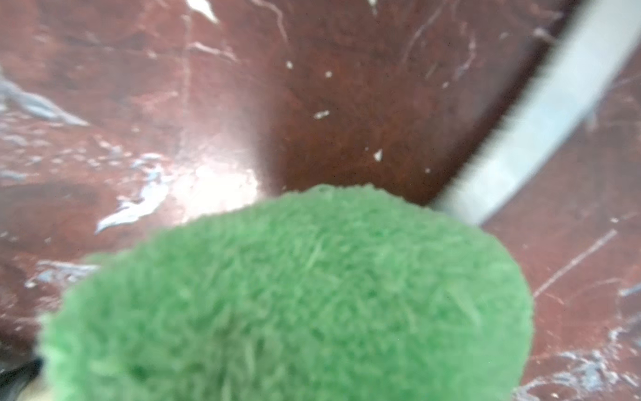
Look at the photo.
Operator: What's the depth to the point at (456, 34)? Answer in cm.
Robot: Approximately 6.8 cm
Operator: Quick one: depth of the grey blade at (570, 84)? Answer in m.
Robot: Approximately 0.070 m
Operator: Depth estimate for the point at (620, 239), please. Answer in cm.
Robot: Approximately 9.0 cm
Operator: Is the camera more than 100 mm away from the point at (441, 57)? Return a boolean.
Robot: False
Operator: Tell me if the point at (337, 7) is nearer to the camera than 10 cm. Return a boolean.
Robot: True
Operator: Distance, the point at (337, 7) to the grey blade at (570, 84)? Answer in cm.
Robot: Approximately 5.5 cm
